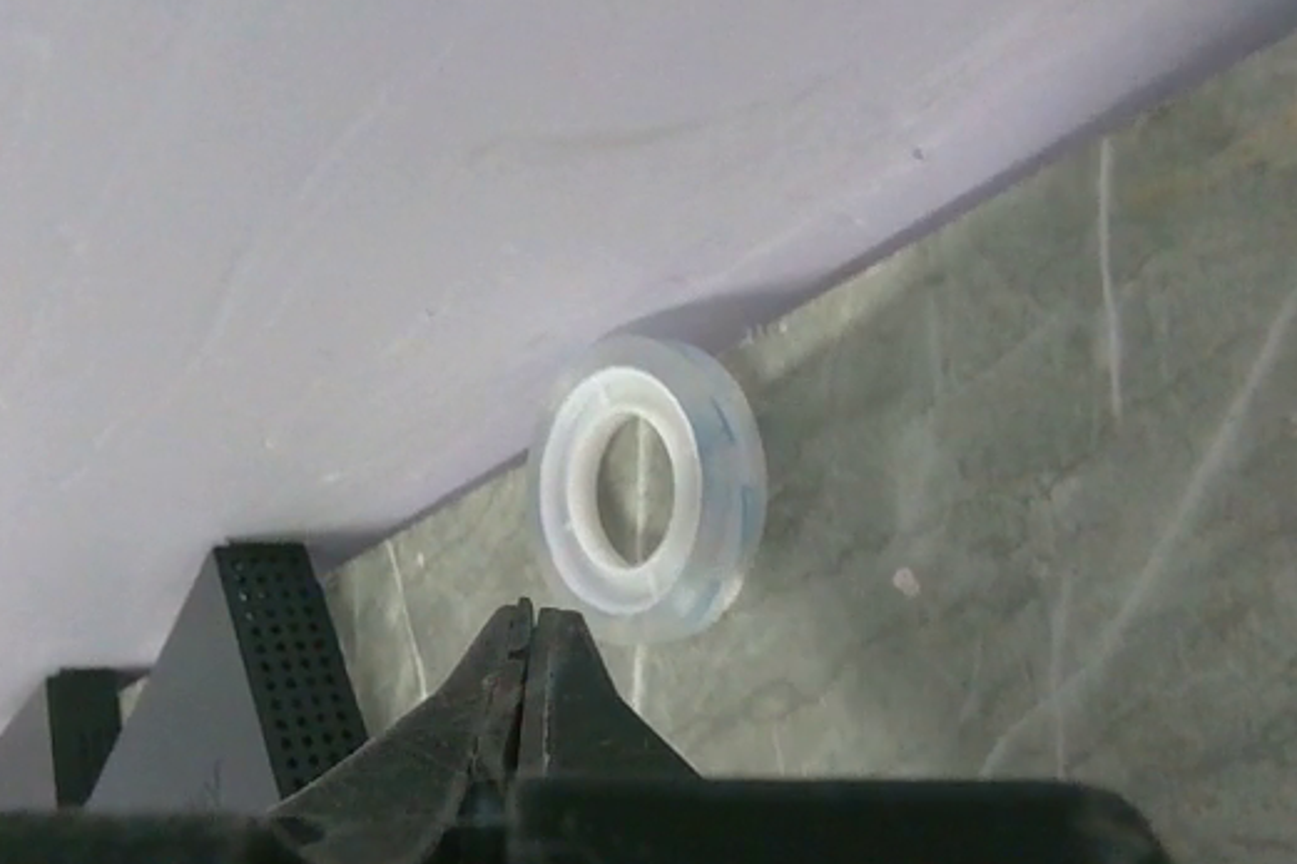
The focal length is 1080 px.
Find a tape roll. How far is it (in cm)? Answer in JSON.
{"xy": [655, 598], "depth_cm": 16.7}
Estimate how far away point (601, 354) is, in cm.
18.0
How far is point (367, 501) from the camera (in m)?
0.250
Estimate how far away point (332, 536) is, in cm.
27.2
